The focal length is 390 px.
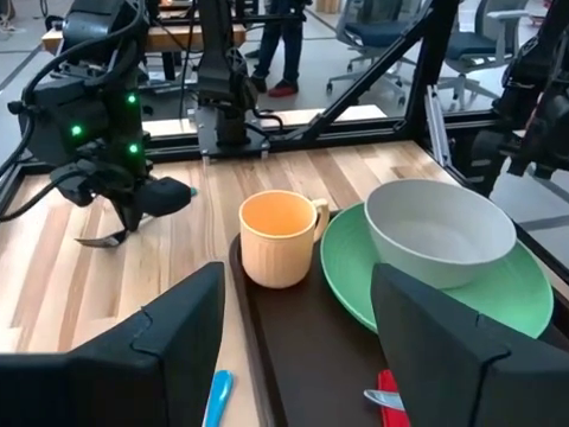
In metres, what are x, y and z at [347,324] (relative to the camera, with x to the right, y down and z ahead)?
(0.069, 0.121, 0.422)

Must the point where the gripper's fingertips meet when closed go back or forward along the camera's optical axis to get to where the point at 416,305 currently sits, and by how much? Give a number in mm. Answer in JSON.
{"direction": "back", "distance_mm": 27}

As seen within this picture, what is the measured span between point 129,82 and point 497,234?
0.455m

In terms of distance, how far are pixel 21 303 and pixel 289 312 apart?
310 millimetres

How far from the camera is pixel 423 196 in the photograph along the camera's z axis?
1.760 ft

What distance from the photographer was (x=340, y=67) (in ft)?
12.374

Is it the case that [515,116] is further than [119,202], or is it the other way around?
[515,116]

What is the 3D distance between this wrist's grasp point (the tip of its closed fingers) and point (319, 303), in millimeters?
346

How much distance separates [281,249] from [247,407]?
155mm

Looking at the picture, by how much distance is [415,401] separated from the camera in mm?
85

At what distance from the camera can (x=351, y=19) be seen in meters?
2.994

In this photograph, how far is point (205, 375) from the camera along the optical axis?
85mm

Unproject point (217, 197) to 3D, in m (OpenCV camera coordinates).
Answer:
(-0.107, -0.025, 0.607)

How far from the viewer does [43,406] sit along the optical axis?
0.110 ft

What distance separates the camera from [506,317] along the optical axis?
416mm

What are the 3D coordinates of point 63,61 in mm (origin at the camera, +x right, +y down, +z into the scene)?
(-217, -149, 366)

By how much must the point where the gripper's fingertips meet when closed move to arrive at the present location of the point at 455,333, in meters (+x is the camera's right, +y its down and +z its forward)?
(0.025, 0.002, -0.040)

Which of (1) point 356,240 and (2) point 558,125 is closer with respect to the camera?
(2) point 558,125

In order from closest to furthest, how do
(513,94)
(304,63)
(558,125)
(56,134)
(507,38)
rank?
1. (56,134)
2. (558,125)
3. (513,94)
4. (507,38)
5. (304,63)

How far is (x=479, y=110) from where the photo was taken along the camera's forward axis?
85.9 cm

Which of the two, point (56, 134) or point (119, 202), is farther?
point (119, 202)

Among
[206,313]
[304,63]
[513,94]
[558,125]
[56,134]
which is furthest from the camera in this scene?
[304,63]

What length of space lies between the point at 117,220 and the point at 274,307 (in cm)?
27.8

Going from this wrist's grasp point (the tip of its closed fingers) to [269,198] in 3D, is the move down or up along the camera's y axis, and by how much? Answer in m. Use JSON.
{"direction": "up", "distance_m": 0.038}

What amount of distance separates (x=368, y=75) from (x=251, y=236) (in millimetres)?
427

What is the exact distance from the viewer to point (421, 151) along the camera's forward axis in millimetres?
754

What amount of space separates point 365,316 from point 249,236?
0.152 m
